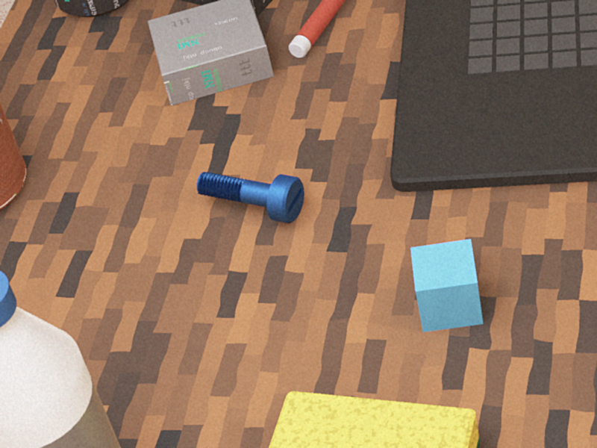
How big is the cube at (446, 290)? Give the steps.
Physical size ≈ 4.9 cm
Opposite edges: (440, 243), (452, 327)
Size in the image = sqrt((452 - 440)^2 + (327 - 243)^2) = 85 px
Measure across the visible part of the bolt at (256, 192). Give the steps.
Physical size ≈ 7.2 cm
Opposite edges: (197, 181), (303, 202)
Size in the image = sqrt((303 - 197)^2 + (202 - 181)^2) = 108 px
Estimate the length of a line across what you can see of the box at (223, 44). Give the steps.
Physical size ≈ 7.6 cm
Opposite edges: (159, 63), (261, 34)
Size in the image = sqrt((261 - 159)^2 + (63 - 34)^2) = 106 px
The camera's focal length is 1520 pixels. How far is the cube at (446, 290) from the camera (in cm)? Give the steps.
Distance from the camera = focal length * physical size / size in the image = 1520 * 4.9 / 85 = 87.6 cm
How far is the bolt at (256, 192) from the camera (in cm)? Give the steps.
Distance from the camera = focal length * physical size / size in the image = 1520 * 7.2 / 108 = 101.3 cm
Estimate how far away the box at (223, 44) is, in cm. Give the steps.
Distance from the camera = focal length * physical size / size in the image = 1520 * 7.6 / 106 = 109.0 cm
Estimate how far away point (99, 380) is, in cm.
91.3
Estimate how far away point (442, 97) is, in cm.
102.5
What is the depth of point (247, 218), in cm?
99.1
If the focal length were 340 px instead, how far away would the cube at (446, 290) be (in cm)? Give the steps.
Distance from the camera = focal length * physical size / size in the image = 340 * 4.9 / 85 = 19.6 cm
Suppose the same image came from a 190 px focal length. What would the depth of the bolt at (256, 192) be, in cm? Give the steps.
Distance from the camera = focal length * physical size / size in the image = 190 * 7.2 / 108 = 12.7 cm
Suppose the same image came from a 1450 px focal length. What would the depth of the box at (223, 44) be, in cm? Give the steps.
Distance from the camera = focal length * physical size / size in the image = 1450 * 7.6 / 106 = 104.0 cm
